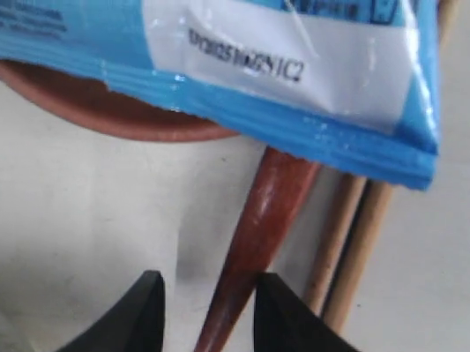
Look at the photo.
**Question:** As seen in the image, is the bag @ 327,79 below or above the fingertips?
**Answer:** above

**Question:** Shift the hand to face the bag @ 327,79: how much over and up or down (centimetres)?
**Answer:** 1.8 to the right, 6.7 up

